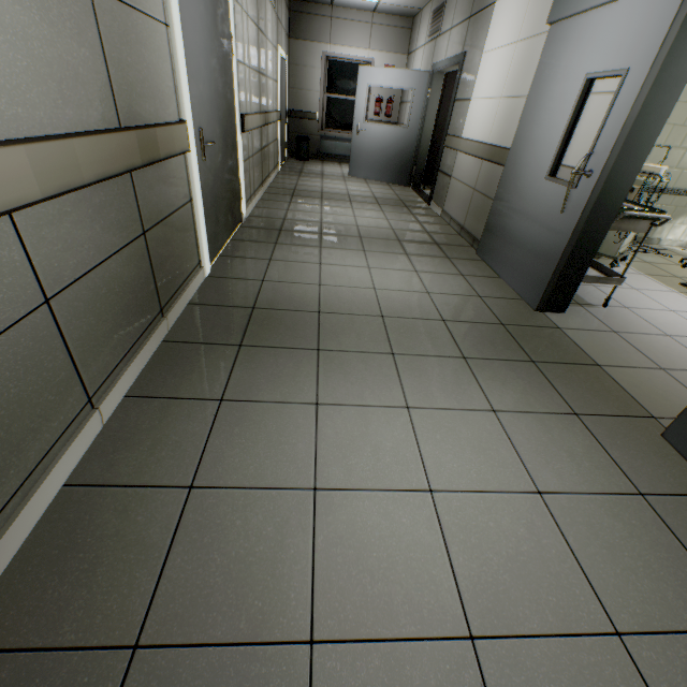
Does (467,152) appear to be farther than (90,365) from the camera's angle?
Yes

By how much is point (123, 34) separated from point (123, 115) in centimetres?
35

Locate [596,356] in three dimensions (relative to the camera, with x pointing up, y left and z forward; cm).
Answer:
(-10, -187, 255)

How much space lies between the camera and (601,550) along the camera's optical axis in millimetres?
1351

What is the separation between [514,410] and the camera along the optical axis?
197 cm

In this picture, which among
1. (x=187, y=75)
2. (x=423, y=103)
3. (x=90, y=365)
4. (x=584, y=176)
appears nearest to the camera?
(x=90, y=365)

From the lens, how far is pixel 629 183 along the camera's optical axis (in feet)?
8.18

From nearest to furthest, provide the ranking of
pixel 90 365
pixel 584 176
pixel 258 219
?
pixel 90 365, pixel 584 176, pixel 258 219

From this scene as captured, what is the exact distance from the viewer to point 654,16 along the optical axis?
2.10m

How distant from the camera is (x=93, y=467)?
4.65 feet

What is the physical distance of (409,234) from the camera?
4684 millimetres

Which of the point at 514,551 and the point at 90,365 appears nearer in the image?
the point at 514,551

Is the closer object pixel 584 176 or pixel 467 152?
pixel 584 176

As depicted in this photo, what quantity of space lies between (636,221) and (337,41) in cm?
906

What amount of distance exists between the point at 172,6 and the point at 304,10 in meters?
8.63

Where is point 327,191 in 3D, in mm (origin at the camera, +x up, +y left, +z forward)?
(2869, 294, 6488)

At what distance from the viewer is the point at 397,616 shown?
1.10m

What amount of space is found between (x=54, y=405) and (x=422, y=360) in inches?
74.8

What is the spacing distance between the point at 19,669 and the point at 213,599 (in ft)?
1.60

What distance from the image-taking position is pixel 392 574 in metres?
1.20

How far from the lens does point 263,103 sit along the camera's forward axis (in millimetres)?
5434

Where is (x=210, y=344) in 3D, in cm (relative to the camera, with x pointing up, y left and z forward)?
(0, 85, 219)

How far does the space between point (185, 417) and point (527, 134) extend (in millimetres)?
3863
